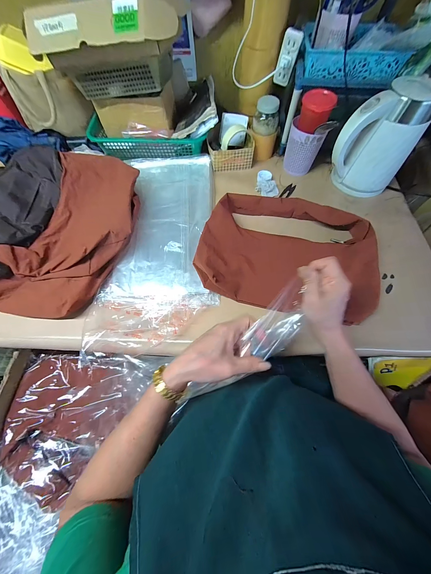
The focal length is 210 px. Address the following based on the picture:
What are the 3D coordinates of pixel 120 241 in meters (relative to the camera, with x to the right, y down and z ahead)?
(-0.212, -0.102, 0.467)

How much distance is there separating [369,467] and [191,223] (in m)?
0.527

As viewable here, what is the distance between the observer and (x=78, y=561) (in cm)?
18.9

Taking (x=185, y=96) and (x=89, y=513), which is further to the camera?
(x=185, y=96)

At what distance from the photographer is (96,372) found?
1.997 feet

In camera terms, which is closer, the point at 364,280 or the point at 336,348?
the point at 336,348

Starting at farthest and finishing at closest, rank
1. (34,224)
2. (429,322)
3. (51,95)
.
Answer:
(51,95)
(34,224)
(429,322)

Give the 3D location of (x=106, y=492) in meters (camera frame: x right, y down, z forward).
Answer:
(-0.131, 0.248, 0.253)

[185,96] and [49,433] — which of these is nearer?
[49,433]

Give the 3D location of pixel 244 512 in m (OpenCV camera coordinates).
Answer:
(0.022, 0.169, 0.157)

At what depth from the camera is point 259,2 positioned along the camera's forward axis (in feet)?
1.467

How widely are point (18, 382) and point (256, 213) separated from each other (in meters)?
0.787

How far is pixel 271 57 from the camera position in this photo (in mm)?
541

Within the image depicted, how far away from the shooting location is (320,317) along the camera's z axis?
32.2 centimetres

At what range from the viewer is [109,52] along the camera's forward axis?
0.437 m

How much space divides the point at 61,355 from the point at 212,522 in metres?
0.662

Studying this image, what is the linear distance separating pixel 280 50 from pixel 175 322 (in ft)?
2.352

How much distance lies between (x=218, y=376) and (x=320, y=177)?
65.3cm

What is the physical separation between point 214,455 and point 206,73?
94.9 cm

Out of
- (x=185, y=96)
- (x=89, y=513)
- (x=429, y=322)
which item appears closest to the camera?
(x=89, y=513)

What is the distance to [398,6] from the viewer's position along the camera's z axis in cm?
49.9

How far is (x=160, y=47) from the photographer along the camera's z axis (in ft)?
1.447

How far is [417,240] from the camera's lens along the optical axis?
511 millimetres
